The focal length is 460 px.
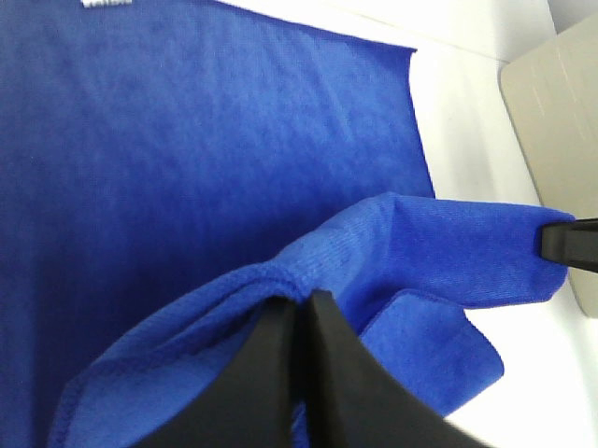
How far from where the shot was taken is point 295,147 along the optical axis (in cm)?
32.4

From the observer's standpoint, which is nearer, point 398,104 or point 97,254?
point 97,254

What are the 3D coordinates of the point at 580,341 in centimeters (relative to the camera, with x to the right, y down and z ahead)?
(31.7, 15.4, 52.0)

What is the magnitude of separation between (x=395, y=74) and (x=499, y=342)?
0.260 m

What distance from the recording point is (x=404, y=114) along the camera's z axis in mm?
414

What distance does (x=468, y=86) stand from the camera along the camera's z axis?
50.2 centimetres

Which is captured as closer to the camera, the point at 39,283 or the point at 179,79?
the point at 39,283

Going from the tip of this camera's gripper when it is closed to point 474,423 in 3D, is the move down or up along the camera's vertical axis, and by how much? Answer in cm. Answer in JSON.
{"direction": "down", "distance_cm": 14.5}

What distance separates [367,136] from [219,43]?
5.50 inches

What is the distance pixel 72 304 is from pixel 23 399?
4.3cm

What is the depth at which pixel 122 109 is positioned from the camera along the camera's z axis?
25.3 centimetres

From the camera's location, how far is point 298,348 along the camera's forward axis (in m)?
0.110

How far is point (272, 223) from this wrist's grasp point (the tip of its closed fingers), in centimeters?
17.7

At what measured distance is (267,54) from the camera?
1.078ft

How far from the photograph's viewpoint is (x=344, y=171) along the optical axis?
0.349 metres

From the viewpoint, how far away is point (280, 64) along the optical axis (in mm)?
334

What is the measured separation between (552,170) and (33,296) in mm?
525

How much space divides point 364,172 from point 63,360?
240mm

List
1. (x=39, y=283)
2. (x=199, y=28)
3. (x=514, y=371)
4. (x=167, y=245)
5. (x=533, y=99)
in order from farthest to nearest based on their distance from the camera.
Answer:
1. (x=533, y=99)
2. (x=514, y=371)
3. (x=199, y=28)
4. (x=167, y=245)
5. (x=39, y=283)

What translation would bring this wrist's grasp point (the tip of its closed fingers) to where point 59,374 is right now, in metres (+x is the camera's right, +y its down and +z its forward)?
(-0.106, 0.045, 0.087)

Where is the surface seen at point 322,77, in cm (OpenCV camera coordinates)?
(2.0, -9.8, 35.9)

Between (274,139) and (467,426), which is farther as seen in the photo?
(467,426)

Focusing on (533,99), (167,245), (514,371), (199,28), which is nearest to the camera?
(167,245)

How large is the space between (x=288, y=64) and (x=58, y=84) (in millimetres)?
159

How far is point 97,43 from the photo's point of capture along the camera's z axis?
0.829 feet

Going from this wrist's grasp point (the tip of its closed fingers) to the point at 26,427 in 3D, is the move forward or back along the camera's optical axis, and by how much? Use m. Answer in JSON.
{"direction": "forward", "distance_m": 0.076}

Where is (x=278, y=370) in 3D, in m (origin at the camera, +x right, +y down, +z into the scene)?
(-0.003, 0.029, 0.081)
